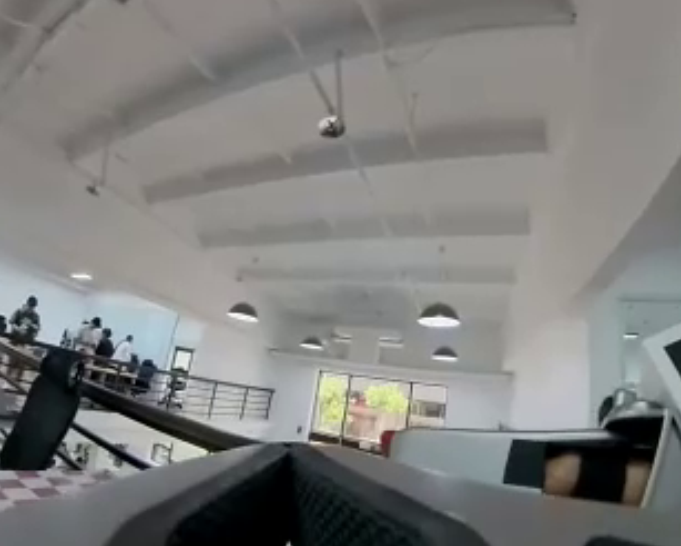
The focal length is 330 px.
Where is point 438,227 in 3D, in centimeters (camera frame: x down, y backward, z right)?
(-71.0, -522.2, 153.1)

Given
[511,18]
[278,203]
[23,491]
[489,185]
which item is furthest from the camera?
[278,203]

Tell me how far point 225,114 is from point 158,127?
823mm

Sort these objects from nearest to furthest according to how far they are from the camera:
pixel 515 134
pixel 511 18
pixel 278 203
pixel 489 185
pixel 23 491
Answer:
pixel 23 491, pixel 511 18, pixel 515 134, pixel 489 185, pixel 278 203

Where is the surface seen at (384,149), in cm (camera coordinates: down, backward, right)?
(-149.3, -398.1, 55.9)

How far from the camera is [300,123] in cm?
374.7

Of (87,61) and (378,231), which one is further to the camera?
(378,231)

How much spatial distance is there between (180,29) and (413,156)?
279.9cm

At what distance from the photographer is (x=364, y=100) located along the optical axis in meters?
3.342

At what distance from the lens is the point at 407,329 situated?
7676mm

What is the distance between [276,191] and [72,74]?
10.454 feet

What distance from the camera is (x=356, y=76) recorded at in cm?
304.0

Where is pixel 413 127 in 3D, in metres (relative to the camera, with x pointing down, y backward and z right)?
(-1.628, -3.636, 0.848)

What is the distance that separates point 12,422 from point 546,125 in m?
5.031

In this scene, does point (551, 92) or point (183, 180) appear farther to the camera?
point (183, 180)

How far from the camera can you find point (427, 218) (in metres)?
5.287

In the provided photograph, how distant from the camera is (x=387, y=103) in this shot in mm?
3333

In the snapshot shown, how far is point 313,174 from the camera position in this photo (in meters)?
4.326

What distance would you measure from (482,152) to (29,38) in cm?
480.0

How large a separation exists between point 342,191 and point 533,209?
281.6cm

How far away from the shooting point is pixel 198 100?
10.068 ft

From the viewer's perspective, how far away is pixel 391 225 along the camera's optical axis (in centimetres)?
544.3

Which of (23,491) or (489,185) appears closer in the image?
(23,491)
